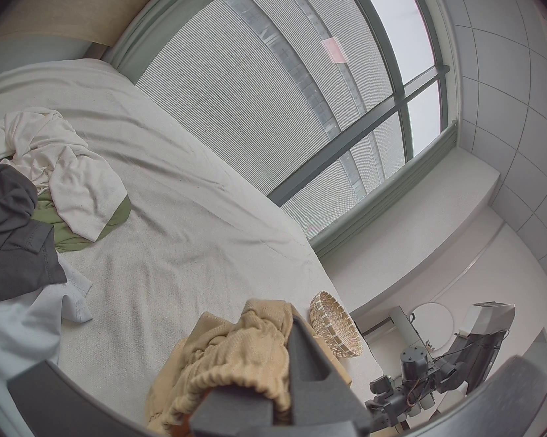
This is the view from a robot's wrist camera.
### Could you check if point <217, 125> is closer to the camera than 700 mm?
No.

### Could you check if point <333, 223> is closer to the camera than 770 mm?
No.

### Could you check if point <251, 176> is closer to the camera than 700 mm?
No.

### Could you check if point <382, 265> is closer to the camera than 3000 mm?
Yes.

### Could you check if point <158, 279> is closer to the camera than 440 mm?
Yes.

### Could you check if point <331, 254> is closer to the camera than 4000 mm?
Yes.

